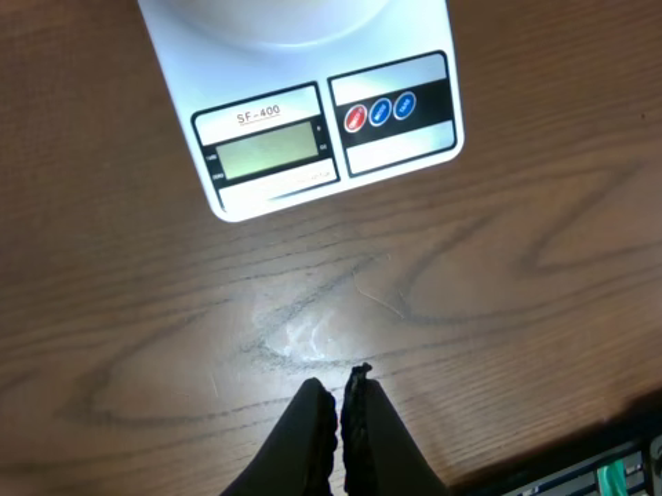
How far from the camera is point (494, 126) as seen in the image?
27.8 cm

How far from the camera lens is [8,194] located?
9.46 inches

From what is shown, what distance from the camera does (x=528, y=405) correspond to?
13.16 inches

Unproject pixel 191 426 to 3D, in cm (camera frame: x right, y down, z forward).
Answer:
(-9.0, 11.5, 29.0)

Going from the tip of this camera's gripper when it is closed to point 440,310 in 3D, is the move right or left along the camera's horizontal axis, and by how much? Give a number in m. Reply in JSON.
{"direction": "right", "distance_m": 0.073}

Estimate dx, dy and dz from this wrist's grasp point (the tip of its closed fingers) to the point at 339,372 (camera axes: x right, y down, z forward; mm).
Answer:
(5, 50, 205)

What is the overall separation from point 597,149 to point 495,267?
105 mm

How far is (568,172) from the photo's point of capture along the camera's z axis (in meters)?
0.295

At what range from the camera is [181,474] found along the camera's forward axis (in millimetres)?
298

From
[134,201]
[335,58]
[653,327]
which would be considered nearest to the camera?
[335,58]

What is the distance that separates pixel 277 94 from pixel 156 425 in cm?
21.6

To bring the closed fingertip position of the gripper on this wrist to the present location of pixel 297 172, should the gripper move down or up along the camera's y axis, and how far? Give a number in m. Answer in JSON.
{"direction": "up", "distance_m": 0.075}

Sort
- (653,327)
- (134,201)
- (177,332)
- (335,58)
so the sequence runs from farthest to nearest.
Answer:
1. (653,327)
2. (177,332)
3. (134,201)
4. (335,58)

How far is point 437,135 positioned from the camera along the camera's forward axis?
25.6 centimetres

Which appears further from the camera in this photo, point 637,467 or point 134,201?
point 637,467

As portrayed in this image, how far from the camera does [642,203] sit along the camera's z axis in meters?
0.310

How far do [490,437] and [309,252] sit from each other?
20.3 centimetres

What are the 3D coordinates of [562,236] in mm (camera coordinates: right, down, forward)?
(160, -8, 305)

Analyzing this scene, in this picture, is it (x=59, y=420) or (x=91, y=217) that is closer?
(x=91, y=217)

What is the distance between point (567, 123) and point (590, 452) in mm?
250

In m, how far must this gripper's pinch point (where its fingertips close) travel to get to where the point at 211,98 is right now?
0.180

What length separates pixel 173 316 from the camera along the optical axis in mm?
271

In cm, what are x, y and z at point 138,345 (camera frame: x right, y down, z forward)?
(-11.6, 5.8, 27.2)

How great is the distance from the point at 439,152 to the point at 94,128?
19.0 centimetres

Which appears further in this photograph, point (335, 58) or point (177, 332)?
point (177, 332)

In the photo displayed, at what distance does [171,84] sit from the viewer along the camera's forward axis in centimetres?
22.1

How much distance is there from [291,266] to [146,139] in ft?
0.355
